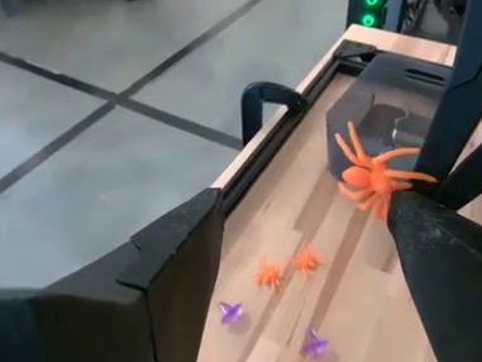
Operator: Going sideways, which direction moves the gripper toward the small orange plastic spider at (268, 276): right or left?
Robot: left
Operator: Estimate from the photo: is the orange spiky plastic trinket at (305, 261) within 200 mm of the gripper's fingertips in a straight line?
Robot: nope
